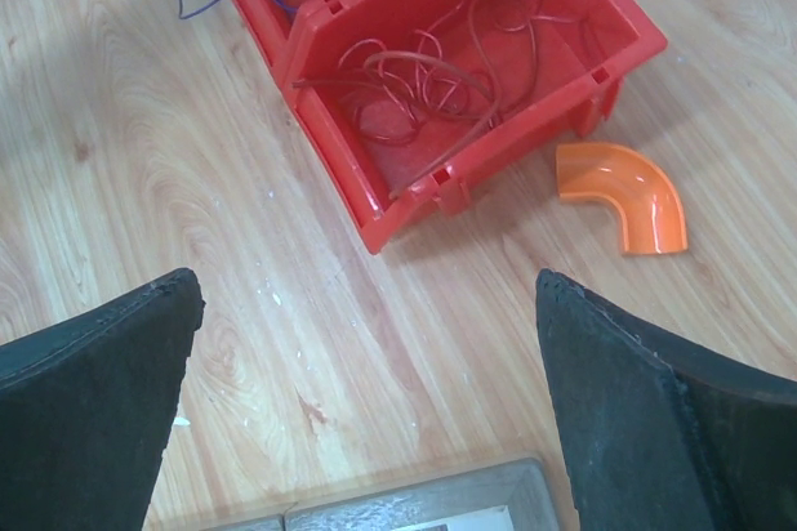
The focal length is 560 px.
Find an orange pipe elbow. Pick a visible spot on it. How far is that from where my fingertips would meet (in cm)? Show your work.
Where the fingertips would meet: at (361, 285), depth ≈ 14.9 cm
Orange pipe elbow: at (608, 175), depth ≈ 31.2 cm
Forward = object depth − fingertip depth = 31.2 − 14.9 = 16.3 cm
Right of the fingertips ≈ 13.3 cm
Down from the fingertips ≈ -4.2 cm
Total distance = √(forward² + right² + down²) = √(16.3² + 13.3² + (-4.2)²) = 21.5 cm
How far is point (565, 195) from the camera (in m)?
0.313
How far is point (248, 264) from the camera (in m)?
0.367
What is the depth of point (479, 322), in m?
0.326
